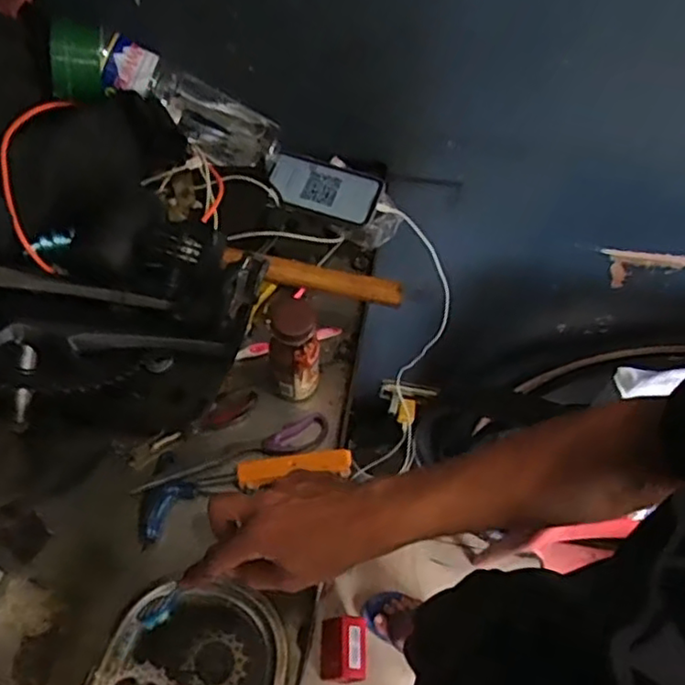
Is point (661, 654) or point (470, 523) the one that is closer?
point (661, 654)

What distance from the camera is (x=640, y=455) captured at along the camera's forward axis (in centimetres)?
45.4

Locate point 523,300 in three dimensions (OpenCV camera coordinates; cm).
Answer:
(28.7, -6.6, 102.7)

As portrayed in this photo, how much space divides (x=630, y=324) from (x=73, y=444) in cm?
83.6

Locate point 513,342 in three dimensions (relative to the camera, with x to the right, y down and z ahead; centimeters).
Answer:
(29.9, 0.1, 113.3)

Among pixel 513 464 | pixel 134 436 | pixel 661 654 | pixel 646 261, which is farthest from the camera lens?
pixel 646 261

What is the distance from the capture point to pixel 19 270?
23.50 inches

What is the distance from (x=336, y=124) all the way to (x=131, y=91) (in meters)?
0.262

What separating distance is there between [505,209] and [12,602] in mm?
724

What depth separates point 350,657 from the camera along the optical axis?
4.225 ft

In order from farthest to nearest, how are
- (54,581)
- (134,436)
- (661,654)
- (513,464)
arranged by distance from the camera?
(134,436) → (54,581) → (513,464) → (661,654)

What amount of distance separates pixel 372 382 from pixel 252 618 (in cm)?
79.5

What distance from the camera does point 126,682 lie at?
45.1 cm

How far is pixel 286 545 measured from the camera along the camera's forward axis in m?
0.493

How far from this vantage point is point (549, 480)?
466 mm

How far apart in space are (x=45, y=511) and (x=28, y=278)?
0.222 metres

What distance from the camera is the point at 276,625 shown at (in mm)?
555

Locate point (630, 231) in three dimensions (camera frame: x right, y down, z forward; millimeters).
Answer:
(393, -152, 881)

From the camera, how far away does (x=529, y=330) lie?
109.6cm

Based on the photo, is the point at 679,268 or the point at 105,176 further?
the point at 679,268

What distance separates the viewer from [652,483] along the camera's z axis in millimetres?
454

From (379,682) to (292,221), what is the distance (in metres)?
0.962

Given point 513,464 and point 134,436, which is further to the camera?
point 134,436
